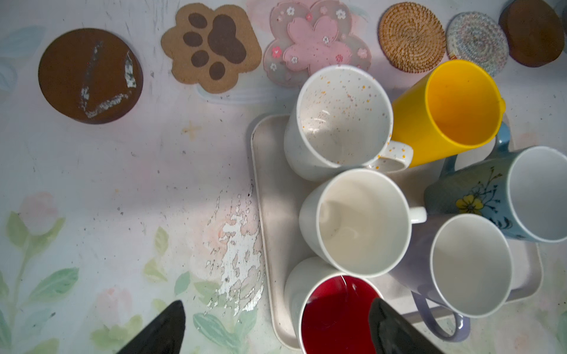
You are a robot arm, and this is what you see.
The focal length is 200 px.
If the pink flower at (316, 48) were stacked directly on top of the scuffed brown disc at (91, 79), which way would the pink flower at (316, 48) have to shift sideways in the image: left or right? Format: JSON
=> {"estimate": "left"}
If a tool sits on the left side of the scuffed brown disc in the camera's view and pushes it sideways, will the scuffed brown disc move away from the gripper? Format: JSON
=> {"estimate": "no"}
